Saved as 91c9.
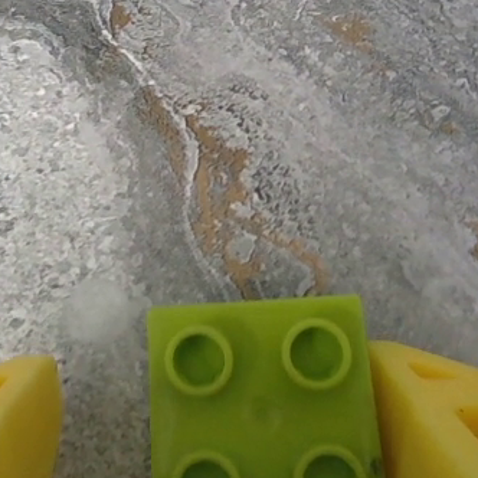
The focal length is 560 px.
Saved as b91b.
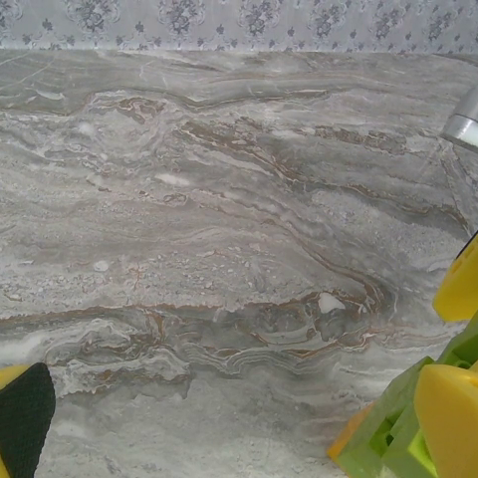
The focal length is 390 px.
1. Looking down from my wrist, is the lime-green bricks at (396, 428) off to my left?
No.
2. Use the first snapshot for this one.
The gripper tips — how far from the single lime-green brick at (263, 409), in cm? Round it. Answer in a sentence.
The straight-line distance between the gripper tips and the single lime-green brick at (263, 409) is 2 centimeters.
